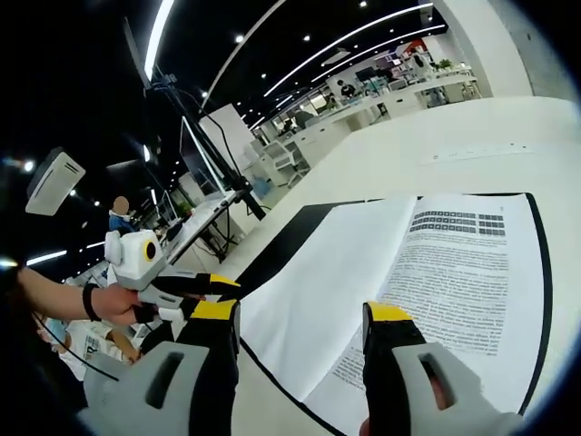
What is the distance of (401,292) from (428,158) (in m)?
0.320

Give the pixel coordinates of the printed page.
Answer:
(463,273)

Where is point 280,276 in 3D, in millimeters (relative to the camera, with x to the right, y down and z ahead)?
(-28, 88, 304)

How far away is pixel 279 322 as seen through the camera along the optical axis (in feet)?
0.722

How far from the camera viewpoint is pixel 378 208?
295 mm

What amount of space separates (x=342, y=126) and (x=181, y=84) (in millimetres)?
3044

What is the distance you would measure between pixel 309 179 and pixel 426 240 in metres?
0.522

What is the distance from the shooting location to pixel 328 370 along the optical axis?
0.443 ft

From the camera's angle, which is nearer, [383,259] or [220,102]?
[383,259]

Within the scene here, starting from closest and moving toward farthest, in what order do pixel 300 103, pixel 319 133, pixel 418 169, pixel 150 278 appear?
pixel 150 278 → pixel 418 169 → pixel 319 133 → pixel 300 103

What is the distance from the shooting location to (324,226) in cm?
35.4

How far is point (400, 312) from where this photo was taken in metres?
0.087

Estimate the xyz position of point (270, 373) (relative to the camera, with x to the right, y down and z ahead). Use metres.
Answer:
(-0.030, 0.169, 0.164)

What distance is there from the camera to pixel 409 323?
7.6 cm

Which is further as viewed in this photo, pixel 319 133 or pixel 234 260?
pixel 319 133

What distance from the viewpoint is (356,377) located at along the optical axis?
115mm

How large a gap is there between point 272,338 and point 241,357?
0.200 ft

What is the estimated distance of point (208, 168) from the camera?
0.421m
